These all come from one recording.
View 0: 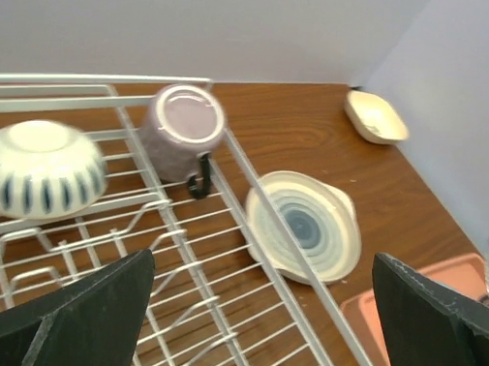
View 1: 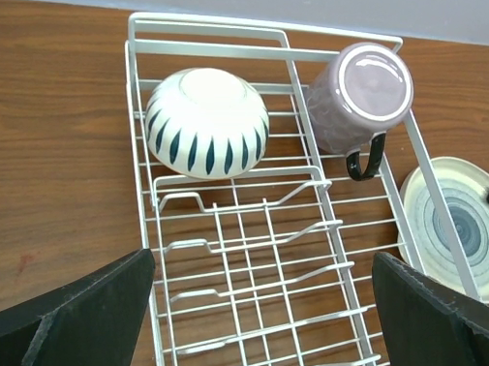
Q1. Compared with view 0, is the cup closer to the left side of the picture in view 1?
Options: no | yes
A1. no

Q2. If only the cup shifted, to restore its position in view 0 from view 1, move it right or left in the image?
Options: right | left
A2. left

